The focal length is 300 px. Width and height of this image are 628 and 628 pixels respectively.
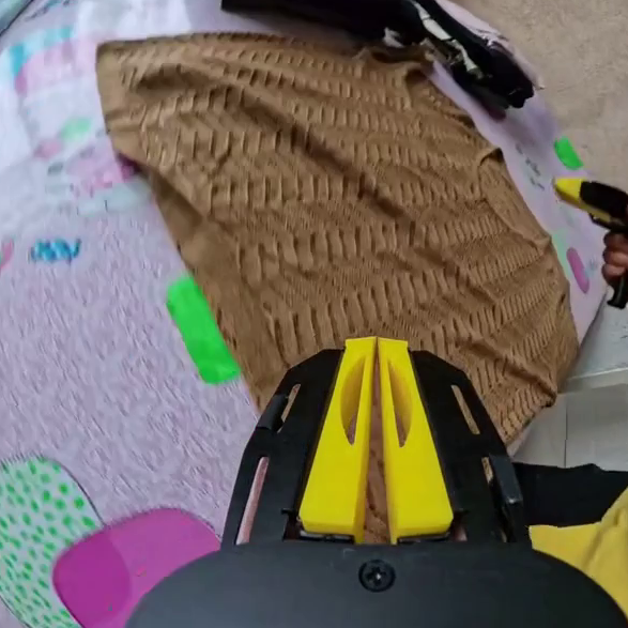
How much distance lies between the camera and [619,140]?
0.522 m

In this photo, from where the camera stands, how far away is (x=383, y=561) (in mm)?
43

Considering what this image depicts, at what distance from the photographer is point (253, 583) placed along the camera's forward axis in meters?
0.042

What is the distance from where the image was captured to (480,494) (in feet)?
0.183

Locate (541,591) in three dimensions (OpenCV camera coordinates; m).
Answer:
(0.038, 0.050, 0.028)

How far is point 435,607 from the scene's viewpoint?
0.107 ft

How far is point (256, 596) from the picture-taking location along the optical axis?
1.58 inches

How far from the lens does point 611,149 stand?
55.9 centimetres

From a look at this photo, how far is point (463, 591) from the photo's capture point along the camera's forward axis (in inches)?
1.32

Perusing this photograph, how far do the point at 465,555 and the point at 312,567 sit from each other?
2.9 cm

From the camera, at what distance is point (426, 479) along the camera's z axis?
2.49 inches

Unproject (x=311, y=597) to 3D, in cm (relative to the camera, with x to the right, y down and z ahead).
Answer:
(-0.4, 4.9, 3.9)

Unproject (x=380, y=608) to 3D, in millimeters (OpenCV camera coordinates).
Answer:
(8, 50, 35)

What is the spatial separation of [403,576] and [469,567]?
0.041 ft
